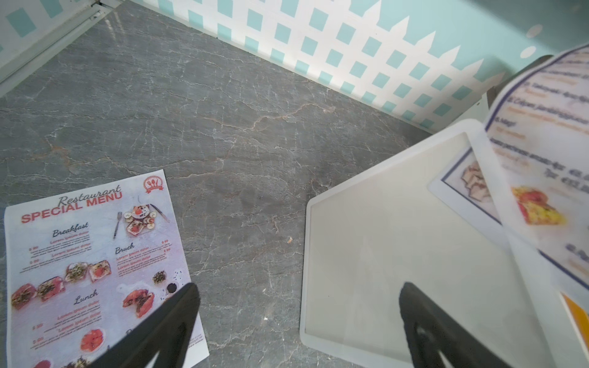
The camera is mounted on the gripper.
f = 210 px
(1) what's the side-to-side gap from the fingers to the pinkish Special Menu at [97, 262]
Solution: 20.8 cm to the left
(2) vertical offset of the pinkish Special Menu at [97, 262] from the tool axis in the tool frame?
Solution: 8.1 cm down
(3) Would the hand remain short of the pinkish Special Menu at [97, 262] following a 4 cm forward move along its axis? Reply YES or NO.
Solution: YES
